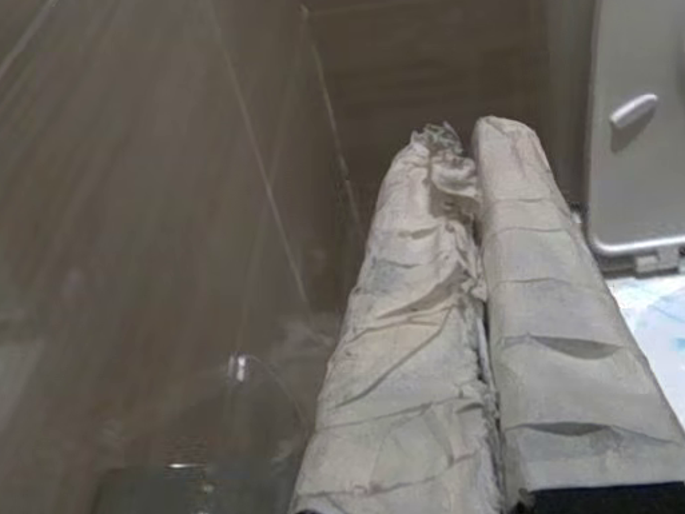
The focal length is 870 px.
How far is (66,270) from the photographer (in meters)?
0.414

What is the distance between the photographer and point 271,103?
843 mm

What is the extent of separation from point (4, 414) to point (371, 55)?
0.832m

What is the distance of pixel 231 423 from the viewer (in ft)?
2.071

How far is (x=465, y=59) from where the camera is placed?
1.099m

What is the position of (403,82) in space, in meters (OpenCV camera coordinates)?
(0.081, -0.230, 1.126)

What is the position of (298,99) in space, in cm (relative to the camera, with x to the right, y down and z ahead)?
(-4.9, -17.8, 97.4)

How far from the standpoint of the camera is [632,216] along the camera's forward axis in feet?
2.660

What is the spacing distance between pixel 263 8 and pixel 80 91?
441mm

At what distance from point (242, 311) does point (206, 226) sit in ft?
0.314

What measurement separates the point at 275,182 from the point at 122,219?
1.191 feet

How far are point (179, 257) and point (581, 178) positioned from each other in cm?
43.1

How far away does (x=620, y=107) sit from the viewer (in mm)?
750

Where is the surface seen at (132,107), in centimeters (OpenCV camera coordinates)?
(-12.2, -8.8, 50.9)

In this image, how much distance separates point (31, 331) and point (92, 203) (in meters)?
0.090

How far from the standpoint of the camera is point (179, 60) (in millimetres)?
593

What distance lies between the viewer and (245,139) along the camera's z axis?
0.743 m

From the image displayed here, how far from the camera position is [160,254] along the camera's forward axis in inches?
20.90
